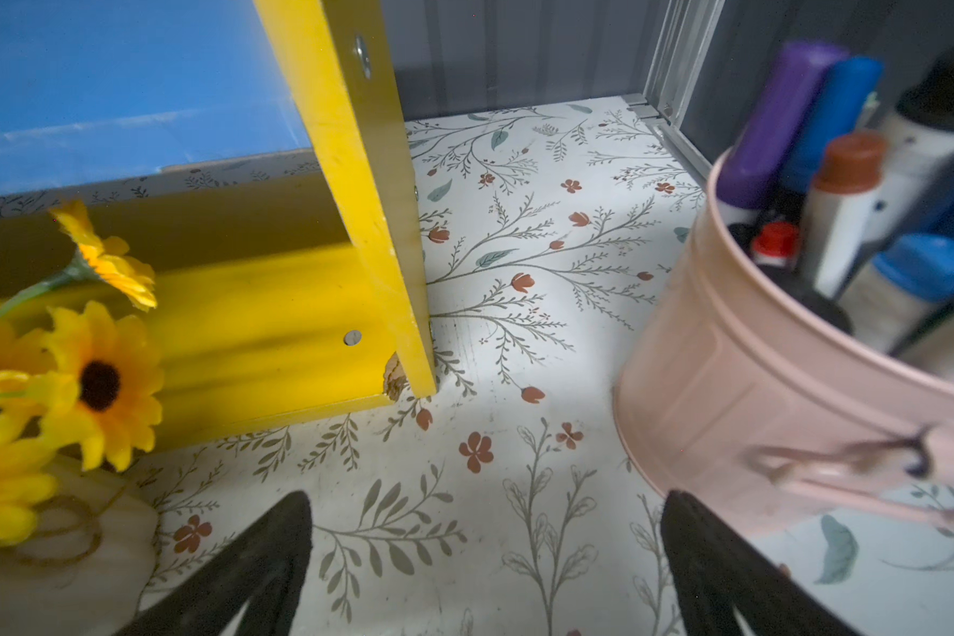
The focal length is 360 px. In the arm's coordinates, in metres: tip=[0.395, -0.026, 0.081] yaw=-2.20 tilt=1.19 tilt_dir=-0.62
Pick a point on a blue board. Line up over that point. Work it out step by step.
Blue board: pixel (141, 82)
Going straight down, the gripper lands at: (496, 562)
Offset right in the picture: about -0.081 m
Offset up in the picture: about 0.066 m
Picture right, in the arm's axes = (cos(yaw), sin(yaw)) = (cos(-2.20), sin(-2.20)) = (-0.589, -0.808)
Picture up, in the arm's axes = (-sin(yaw), cos(yaw)) = (0.808, -0.589)
Move = offset right * picture right + offset up * picture up = -0.081 * (-0.589, -0.808) + 0.066 * (0.808, -0.589) = (0.101, 0.027) m
New position = tip + move = (0.395, -0.026) + (0.101, 0.027) = (0.496, 0.001) m
Length of the move = sqrt(0.101^2 + 0.027^2) = 0.105 m
Already lined up (within 0.02 m)? 0.105 >= 0.02, so no
